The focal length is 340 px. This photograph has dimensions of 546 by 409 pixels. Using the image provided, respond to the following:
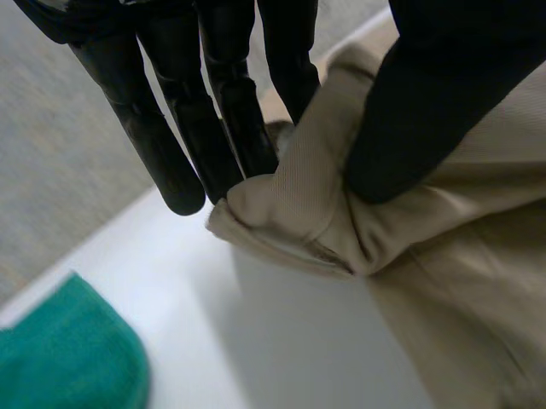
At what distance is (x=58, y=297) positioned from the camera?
34.7cm

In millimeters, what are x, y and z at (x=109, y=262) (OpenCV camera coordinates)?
(-184, 62, 373)

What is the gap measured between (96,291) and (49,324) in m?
0.045

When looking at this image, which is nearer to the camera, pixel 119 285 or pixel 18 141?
pixel 119 285

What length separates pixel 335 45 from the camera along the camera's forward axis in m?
0.648

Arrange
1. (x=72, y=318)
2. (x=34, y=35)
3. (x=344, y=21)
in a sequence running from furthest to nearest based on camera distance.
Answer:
1. (x=344, y=21)
2. (x=34, y=35)
3. (x=72, y=318)

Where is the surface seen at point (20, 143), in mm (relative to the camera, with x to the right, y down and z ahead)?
(-355, -90, 466)

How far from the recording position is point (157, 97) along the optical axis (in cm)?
53.1

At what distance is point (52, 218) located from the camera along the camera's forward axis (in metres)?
0.504

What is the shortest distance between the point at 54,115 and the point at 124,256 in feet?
0.872

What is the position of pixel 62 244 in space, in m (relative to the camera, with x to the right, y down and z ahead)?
(-0.329, 0.059, 0.519)

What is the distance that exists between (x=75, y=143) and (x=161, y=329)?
40.0 centimetres

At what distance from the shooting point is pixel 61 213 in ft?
1.669

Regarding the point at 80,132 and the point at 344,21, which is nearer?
the point at 80,132

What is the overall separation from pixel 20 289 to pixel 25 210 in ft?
0.406

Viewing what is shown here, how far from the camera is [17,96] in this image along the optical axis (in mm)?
453

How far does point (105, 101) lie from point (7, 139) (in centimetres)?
13.9

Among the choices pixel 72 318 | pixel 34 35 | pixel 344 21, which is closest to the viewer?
pixel 72 318

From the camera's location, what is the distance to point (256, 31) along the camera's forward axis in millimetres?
578

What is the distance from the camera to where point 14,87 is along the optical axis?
450mm

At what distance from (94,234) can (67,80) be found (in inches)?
9.15

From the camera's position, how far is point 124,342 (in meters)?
0.222

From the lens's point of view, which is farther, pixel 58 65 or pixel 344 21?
pixel 344 21
